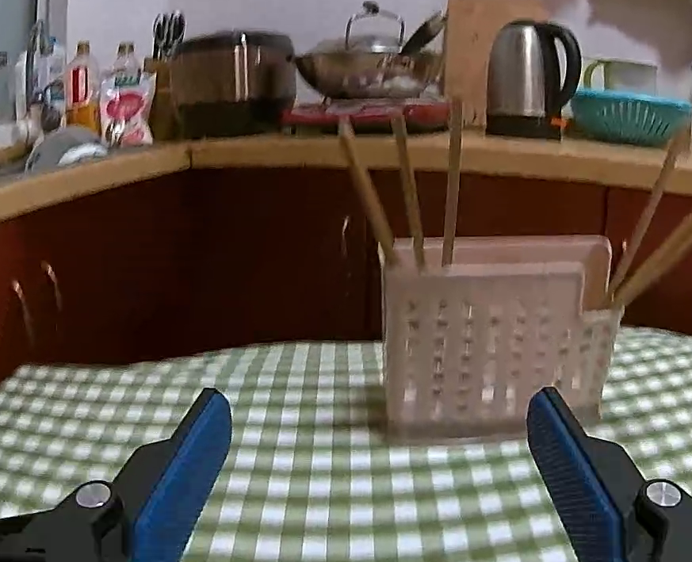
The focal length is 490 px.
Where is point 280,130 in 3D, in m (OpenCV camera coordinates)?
(-0.147, -0.328, 1.029)

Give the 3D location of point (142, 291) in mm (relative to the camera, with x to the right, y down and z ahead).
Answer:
(-354, 19, 797)

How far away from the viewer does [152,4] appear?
1.344m

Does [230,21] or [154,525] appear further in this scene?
[230,21]

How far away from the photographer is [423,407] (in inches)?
13.64

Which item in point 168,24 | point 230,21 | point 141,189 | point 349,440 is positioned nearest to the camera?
point 349,440

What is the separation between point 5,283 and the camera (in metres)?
0.535

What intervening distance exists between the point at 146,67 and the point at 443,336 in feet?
3.778

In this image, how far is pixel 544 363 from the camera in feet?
1.089

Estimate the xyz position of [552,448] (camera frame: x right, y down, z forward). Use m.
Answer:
(0.046, 0.038, 0.098)

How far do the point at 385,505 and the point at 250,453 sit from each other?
11.5 centimetres

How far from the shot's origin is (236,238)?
89.2 cm

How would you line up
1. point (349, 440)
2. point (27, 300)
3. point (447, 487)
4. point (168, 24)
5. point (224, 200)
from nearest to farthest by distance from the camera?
point (447, 487), point (349, 440), point (27, 300), point (224, 200), point (168, 24)

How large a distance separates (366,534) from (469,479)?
8.8cm

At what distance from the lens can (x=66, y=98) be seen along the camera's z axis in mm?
994

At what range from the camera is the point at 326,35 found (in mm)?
1259

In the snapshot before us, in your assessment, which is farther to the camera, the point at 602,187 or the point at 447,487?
the point at 602,187

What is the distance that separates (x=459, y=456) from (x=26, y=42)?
1545 mm

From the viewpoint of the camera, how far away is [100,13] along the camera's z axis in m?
1.167

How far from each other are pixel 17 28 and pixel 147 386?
131.1cm

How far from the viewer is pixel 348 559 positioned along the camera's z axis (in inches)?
10.23

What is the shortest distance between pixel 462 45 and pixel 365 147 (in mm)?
590

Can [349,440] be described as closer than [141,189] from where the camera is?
Yes
